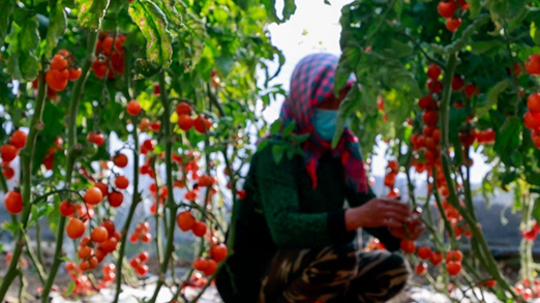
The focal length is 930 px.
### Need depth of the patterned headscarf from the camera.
Approx. 2.93 meters.

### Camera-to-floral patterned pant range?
Approx. 2.97 meters.

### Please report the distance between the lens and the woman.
Approx. 2.83 meters.

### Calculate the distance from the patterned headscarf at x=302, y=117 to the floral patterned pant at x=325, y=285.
Approx. 0.54 meters.

